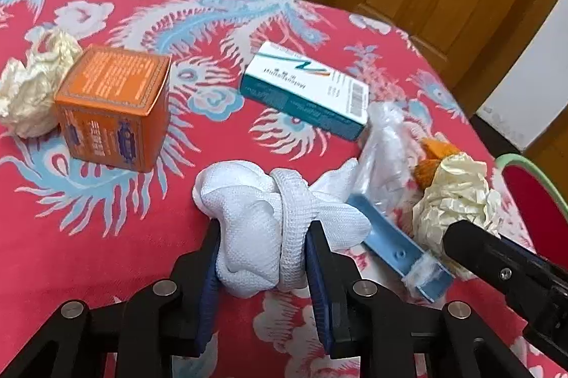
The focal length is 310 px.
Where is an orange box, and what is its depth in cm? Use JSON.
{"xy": [113, 95], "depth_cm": 12.6}
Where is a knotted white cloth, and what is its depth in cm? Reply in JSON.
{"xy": [265, 213], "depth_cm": 11.1}
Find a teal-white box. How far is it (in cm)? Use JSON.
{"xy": [282, 78], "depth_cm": 20.6}
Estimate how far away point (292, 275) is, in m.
0.113
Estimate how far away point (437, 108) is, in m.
0.290
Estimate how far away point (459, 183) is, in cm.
13.9
